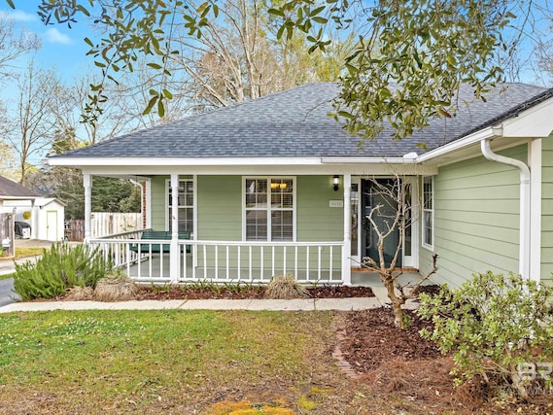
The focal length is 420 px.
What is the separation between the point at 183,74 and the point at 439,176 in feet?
48.2

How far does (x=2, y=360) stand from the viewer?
4.46m

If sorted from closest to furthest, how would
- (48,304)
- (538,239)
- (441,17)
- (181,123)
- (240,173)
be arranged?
(441,17) → (538,239) → (48,304) → (240,173) → (181,123)

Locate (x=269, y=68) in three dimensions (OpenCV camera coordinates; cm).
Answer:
(-33, -677, 2028)

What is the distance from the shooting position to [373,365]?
4141mm

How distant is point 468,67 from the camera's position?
3.64 metres

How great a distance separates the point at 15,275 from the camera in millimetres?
7587

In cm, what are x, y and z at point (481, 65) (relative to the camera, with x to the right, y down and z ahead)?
(197, -136, 394)

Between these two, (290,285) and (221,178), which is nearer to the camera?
(290,285)

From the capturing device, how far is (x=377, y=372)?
3.86 m

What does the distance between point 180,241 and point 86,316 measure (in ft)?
7.50

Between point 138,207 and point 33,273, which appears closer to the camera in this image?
point 33,273

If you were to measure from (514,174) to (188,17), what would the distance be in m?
4.17

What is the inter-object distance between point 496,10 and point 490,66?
50 centimetres

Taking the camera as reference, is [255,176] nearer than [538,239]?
No

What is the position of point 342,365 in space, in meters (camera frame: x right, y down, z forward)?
(0.67, 1.61, 4.21)

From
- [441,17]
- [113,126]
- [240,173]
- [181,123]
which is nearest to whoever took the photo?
[441,17]

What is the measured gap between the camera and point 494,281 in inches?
143

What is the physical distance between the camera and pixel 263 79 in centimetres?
2024

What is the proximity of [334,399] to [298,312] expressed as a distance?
2.93 meters

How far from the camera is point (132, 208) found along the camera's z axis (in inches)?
910

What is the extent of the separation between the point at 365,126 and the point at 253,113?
7.03m

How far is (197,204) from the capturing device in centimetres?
978
